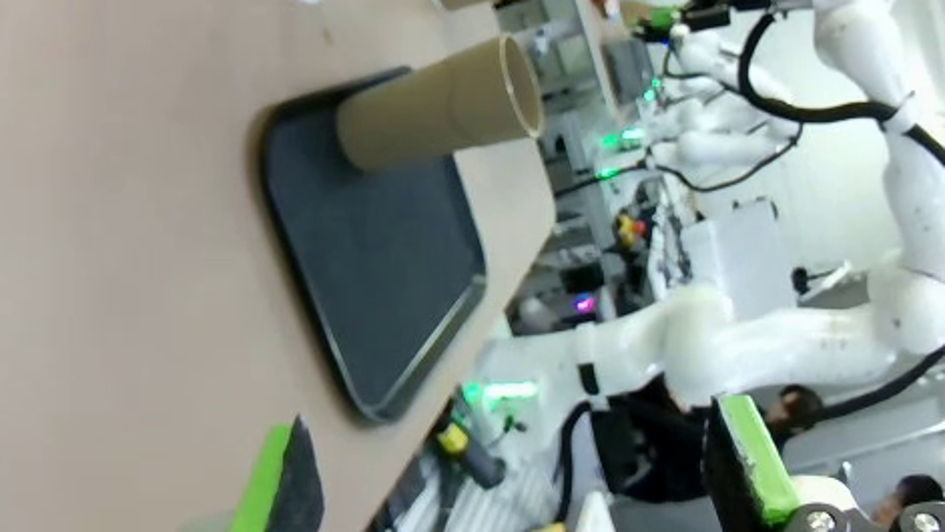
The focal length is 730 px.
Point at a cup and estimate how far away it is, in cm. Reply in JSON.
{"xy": [474, 99], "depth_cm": 55.6}
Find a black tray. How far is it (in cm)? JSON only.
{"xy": [382, 245], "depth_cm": 63.6}
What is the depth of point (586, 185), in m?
2.382
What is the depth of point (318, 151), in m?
0.578
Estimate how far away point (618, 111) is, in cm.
233.4
